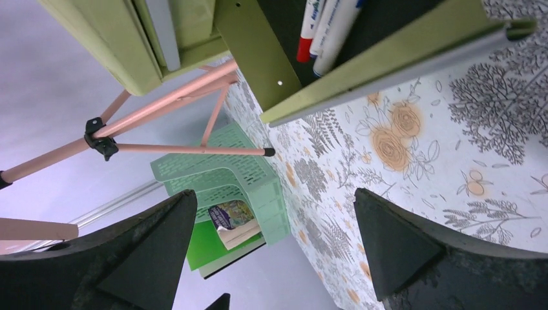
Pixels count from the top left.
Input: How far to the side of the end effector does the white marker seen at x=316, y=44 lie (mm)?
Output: right 33mm
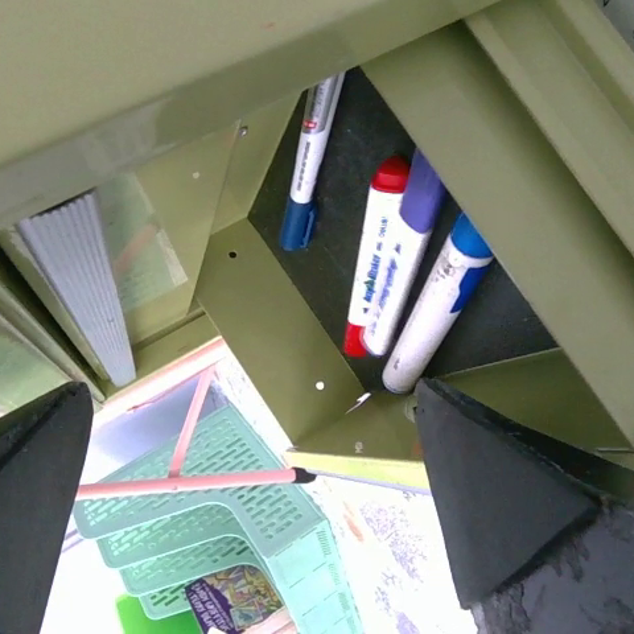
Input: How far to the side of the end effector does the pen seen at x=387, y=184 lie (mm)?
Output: right 44mm
